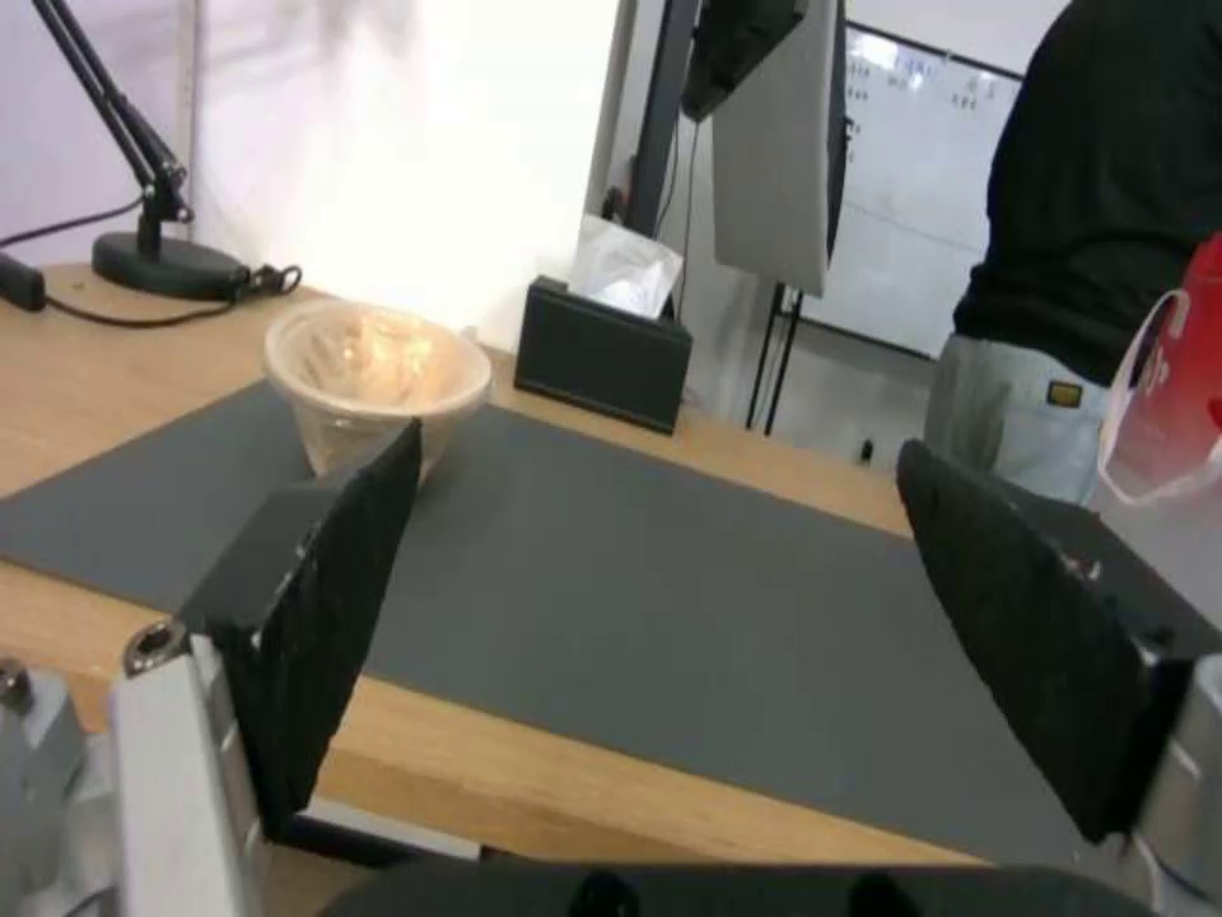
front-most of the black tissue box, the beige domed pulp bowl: The beige domed pulp bowl
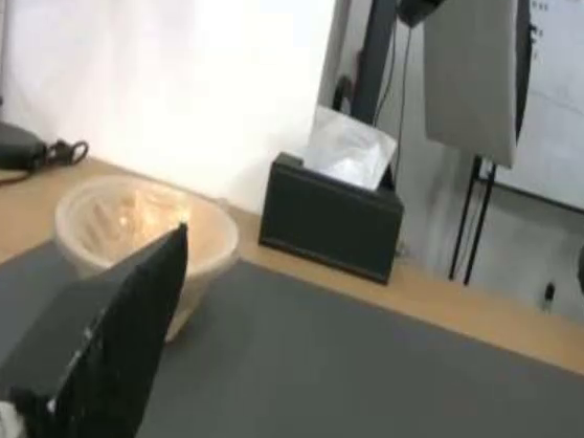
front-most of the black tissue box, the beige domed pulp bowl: The beige domed pulp bowl
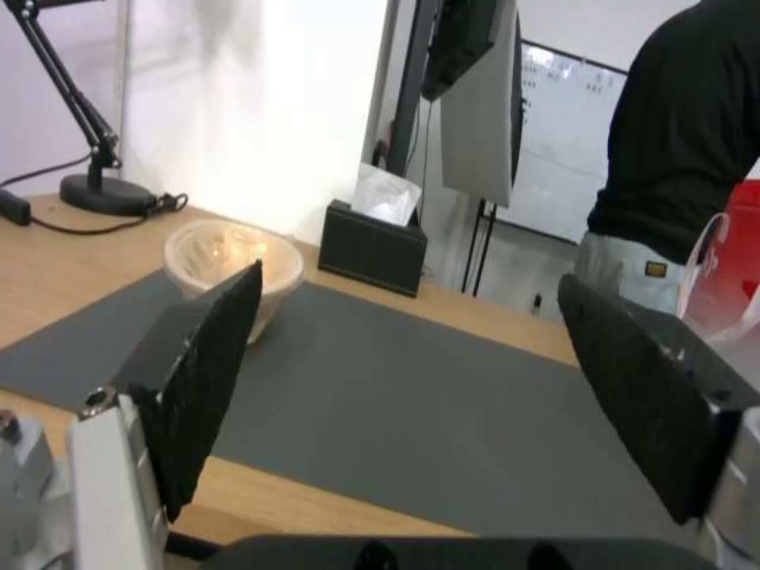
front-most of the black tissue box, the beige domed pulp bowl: The beige domed pulp bowl
